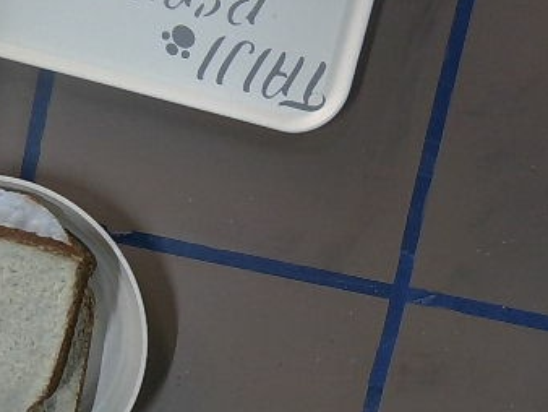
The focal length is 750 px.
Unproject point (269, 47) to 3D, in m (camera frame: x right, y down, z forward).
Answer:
(-0.002, -0.097, 0.469)

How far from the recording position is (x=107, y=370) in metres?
0.478

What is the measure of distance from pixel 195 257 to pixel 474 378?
0.197 meters

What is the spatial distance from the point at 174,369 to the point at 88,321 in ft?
0.208

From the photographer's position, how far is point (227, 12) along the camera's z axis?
46.8 cm

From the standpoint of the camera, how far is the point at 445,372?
0.480 m

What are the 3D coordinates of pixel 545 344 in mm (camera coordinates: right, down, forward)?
(175, 89, 478)

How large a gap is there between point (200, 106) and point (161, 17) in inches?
2.37

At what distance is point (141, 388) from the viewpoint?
0.485 metres

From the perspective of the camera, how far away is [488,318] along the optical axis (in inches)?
18.80

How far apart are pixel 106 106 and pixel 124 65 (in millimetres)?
28

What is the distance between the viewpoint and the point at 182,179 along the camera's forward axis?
0.476 m

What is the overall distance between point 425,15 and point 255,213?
161mm

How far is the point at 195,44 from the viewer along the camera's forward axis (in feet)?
1.540

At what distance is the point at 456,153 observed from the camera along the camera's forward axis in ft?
1.551

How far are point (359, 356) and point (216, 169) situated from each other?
0.151 metres

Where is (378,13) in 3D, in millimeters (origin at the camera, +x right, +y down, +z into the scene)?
(64, -118, 469)

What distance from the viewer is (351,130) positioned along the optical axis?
1.551 feet
